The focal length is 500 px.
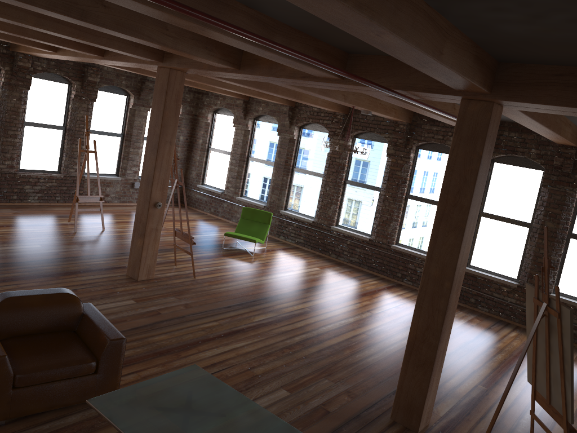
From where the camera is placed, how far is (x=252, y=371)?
17.2ft

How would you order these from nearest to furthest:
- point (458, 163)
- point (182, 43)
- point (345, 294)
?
1. point (458, 163)
2. point (182, 43)
3. point (345, 294)

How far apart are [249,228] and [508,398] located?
609 cm

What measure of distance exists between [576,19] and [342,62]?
2.48 metres

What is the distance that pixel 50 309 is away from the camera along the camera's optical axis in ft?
14.3

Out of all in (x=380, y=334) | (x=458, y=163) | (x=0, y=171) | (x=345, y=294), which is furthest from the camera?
(x=0, y=171)

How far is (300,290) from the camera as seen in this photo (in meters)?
8.25

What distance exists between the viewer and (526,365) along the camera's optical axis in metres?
6.83

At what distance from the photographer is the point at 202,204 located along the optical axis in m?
13.4

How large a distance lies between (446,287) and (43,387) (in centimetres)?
342

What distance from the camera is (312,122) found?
11217mm

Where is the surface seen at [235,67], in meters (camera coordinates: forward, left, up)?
(5.85, 0.62, 1.48)

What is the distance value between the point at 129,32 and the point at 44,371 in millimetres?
3033

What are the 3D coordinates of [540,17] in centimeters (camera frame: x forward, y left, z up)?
(279, -141, 98)

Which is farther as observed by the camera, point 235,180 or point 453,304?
point 235,180

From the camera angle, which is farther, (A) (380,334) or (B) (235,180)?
(B) (235,180)

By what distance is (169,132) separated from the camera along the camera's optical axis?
280 inches

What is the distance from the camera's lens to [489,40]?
3486 millimetres

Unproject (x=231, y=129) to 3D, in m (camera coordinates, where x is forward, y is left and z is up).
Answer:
(13.07, 1.48, 1.66)

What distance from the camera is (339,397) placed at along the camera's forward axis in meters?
5.01

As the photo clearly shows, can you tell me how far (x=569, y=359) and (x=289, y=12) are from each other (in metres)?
3.47

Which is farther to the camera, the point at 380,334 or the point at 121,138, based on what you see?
the point at 121,138

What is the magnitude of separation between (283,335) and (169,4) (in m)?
4.69
